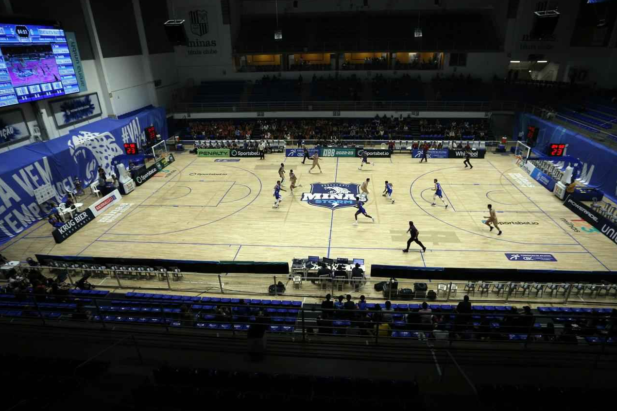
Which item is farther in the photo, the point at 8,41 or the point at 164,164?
the point at 164,164

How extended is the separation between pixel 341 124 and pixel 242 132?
9200 mm

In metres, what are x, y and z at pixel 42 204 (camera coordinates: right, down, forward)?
(-14.56, -0.05, 20.13)

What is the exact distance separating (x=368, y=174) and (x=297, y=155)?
7.20 m

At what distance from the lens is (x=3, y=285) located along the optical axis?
13.9 meters

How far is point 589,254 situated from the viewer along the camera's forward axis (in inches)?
574

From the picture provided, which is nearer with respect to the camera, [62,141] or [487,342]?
[487,342]

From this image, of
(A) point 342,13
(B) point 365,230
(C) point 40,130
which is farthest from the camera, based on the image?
(A) point 342,13

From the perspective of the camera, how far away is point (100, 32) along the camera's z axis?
2588 cm

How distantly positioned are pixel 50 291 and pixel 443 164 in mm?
24268

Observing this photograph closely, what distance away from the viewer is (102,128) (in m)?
25.6

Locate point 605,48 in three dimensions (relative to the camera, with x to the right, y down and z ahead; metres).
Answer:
(23.59, -12.44, 28.21)

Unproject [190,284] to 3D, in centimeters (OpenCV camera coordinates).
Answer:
(-439, 297, 1362)

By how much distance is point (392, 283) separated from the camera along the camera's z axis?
12.1 m

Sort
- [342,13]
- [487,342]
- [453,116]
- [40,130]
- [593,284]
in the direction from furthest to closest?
[342,13], [453,116], [40,130], [593,284], [487,342]

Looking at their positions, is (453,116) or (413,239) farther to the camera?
(453,116)

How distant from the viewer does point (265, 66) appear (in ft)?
128

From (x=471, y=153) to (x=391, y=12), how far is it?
64.7 ft

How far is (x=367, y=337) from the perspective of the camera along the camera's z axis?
6.17 metres

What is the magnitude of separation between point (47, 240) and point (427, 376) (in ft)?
60.8

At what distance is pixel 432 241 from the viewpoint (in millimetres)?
15837

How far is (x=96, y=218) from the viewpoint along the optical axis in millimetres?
19204

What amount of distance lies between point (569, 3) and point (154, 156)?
38.2 metres
